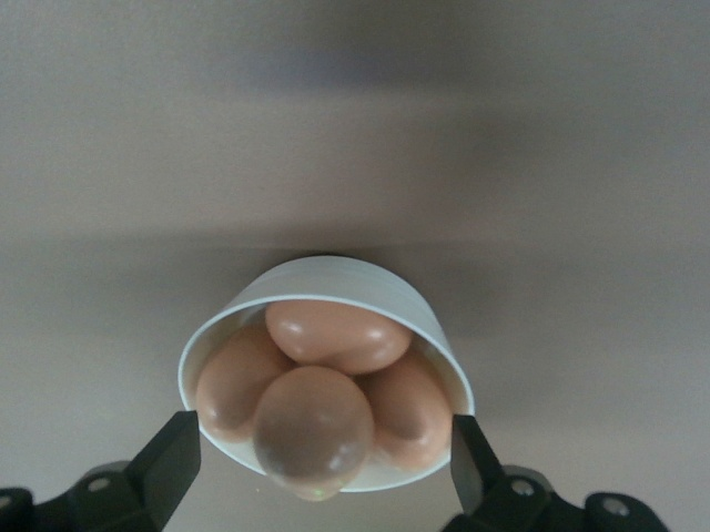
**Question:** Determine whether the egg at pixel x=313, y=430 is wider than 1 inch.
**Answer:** Yes.

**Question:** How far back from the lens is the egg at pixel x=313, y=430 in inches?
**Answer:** 5.6 inches.

